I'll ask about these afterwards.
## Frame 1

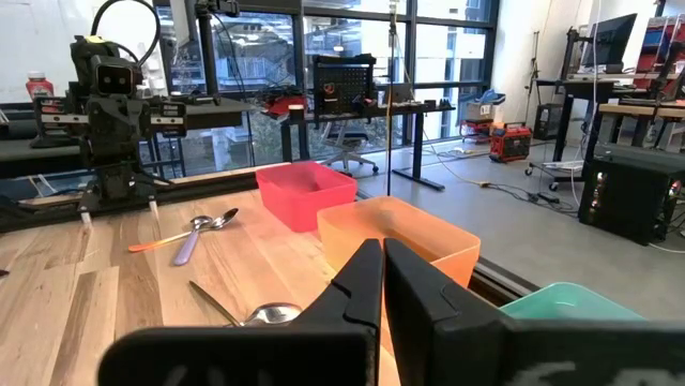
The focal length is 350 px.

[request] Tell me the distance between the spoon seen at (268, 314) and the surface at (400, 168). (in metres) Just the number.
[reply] 3.61
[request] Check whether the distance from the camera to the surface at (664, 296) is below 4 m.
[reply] yep
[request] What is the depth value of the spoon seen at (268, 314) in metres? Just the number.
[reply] 0.37
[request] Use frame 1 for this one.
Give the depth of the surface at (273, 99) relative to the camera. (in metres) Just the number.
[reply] 2.70
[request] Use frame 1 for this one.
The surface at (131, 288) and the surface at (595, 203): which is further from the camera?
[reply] surface at (595, 203)
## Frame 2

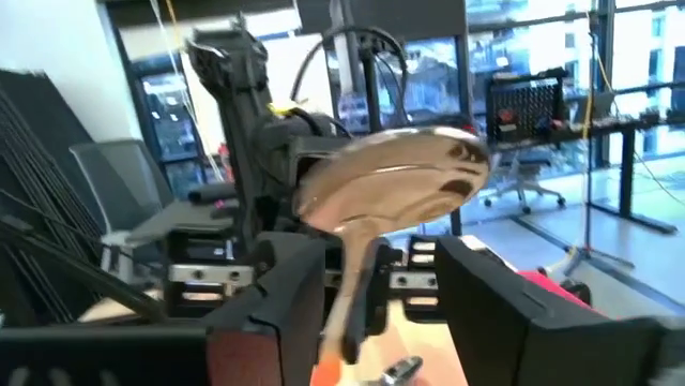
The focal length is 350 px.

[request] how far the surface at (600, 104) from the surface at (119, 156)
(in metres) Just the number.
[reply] 3.16
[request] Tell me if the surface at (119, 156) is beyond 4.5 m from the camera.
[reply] nope
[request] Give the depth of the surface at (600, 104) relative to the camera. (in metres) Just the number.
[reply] 2.40
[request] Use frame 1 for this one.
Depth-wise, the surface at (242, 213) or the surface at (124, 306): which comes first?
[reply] surface at (124, 306)
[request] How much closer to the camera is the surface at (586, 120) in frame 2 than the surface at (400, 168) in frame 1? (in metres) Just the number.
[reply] 1.72
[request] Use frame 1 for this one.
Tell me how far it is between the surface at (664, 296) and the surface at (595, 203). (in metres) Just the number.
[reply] 0.91
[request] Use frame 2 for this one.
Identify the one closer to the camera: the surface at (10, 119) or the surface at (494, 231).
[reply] surface at (10, 119)
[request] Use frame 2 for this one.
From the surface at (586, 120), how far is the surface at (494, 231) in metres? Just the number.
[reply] 1.08
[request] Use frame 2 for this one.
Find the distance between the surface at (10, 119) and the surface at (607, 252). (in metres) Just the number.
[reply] 3.84
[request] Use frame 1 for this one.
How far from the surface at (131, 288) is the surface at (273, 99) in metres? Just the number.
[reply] 2.45
